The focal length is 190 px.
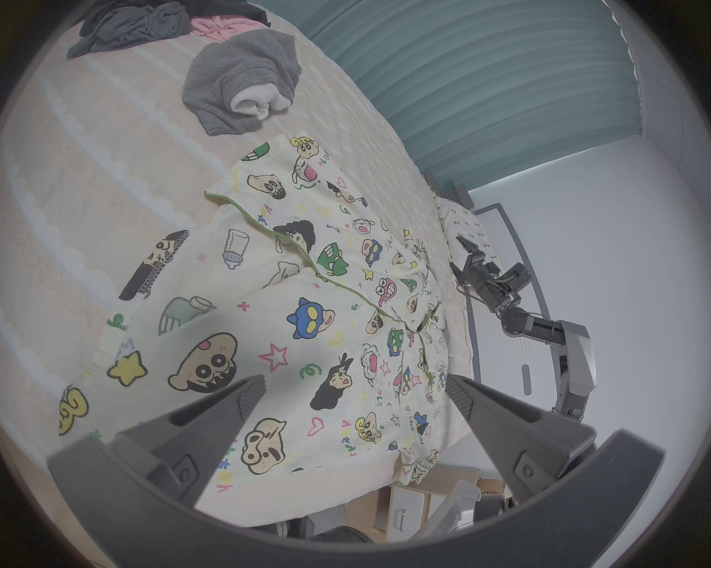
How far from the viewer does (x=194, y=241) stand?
11.6 cm

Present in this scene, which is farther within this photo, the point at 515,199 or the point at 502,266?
the point at 515,199

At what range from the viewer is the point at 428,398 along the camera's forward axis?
0.338 m

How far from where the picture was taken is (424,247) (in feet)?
1.948

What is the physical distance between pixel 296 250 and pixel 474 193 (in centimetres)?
187.1

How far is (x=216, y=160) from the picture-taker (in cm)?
15.3

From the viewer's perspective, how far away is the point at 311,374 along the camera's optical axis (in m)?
0.171

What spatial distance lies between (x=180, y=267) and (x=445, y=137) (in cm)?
173.5

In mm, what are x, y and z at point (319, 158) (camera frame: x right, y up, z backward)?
(-56, 200, -271)

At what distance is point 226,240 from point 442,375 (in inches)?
17.97

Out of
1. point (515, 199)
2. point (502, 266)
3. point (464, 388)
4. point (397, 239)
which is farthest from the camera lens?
point (515, 199)

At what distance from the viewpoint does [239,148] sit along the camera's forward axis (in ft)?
0.582

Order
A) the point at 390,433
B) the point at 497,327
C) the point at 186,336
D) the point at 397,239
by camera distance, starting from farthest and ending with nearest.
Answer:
the point at 497,327 > the point at 397,239 > the point at 390,433 > the point at 186,336

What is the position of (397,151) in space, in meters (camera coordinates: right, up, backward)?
(0.218, 0.666, -0.833)

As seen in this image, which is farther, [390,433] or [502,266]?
[502,266]

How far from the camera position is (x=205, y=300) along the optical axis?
12.3cm

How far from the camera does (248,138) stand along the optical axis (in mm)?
189

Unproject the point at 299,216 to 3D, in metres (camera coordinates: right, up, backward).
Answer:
(-0.066, 0.081, -0.219)

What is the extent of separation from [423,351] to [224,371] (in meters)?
0.357

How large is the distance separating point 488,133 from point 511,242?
2.866 ft

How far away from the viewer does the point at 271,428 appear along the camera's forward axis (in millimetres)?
126

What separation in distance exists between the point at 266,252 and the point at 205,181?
9.5 centimetres
